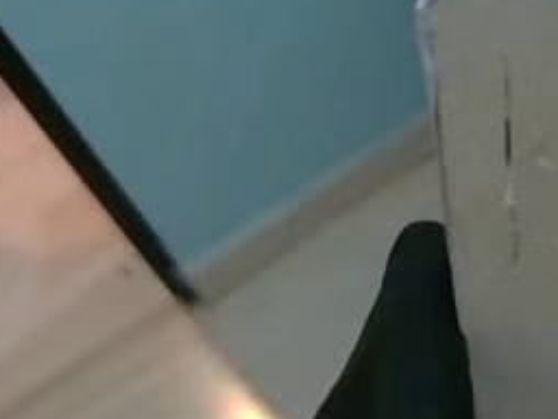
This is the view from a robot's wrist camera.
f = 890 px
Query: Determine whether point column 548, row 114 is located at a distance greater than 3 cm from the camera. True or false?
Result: true
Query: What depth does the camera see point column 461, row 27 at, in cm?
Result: 6.0 cm
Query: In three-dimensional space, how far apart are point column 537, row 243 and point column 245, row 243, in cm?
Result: 109.6 cm
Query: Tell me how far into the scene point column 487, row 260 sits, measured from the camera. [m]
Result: 0.067 m
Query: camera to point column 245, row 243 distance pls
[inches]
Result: 45.6 in
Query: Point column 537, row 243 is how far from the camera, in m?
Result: 0.065 m
